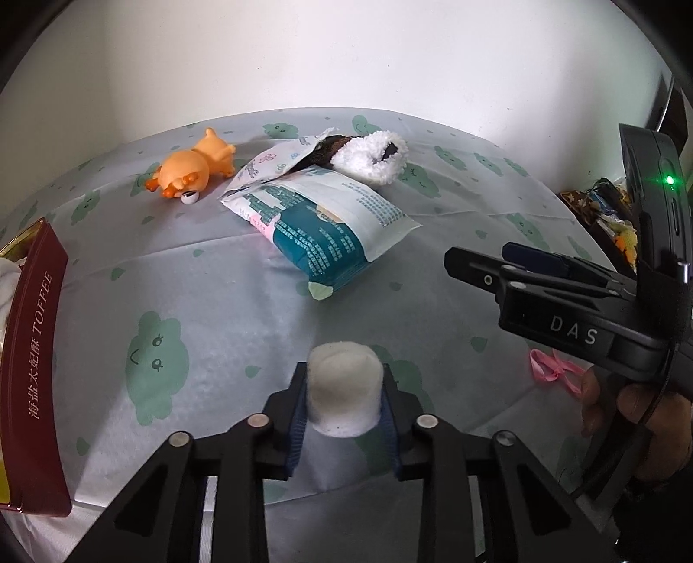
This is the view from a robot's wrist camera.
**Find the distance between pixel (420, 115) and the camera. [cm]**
38.7 cm

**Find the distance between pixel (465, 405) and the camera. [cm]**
12.6 cm

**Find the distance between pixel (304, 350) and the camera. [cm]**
13.6 cm

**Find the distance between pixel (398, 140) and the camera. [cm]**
19.6 cm

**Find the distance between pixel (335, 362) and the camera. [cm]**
10.5 cm

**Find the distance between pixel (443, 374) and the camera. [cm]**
13.6 cm

